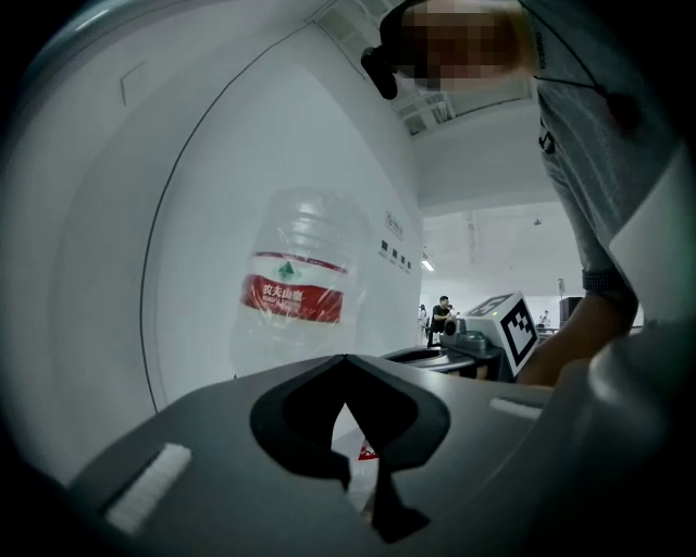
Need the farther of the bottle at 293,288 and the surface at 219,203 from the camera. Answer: surface at 219,203
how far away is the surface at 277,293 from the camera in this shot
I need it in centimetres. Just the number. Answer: 25.5
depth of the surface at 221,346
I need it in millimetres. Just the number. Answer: 334
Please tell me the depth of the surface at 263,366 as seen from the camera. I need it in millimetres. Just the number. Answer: 247
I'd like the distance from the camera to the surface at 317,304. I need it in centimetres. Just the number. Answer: 27.5
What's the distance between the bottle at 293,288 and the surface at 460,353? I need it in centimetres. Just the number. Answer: 25.2
